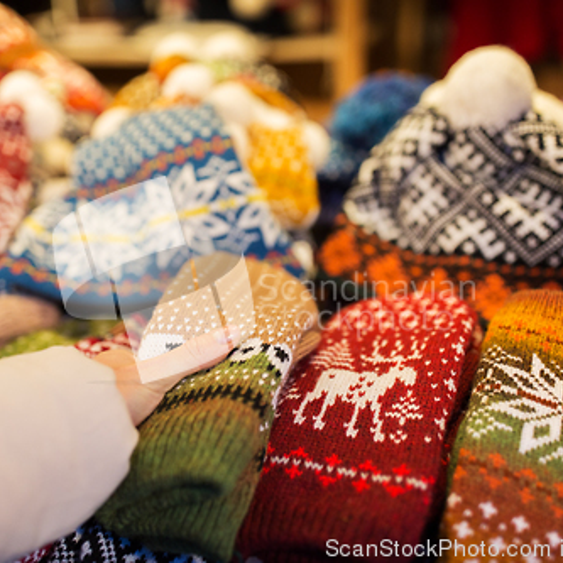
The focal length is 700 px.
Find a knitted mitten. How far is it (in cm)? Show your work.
Pixel: (212, 430)
Edge pixels: (154, 548), (286, 274)
Size in the image = sqrt((286 - 154)^2 + (548 - 274)^2) = 304 px
True size ≈ 16.9 cm
Distance = focal length * true size / size in the image = 700 * 16.9 / 304 = 38.9 cm
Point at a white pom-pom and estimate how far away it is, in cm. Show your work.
Pixel: (487, 88)
Edge pixels: (440, 110), (530, 70)
Size in the image = sqrt((530 - 440)^2 + (110 - 70)^2) = 98 px
True size ≈ 7.9 cm
Distance = focal length * true size / size in the image = 700 * 7.9 / 98 = 56.4 cm
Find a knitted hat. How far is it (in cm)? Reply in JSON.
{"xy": [491, 203], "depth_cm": 56.9}
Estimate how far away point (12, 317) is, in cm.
56.4
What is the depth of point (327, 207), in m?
0.793
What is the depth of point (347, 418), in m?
0.433
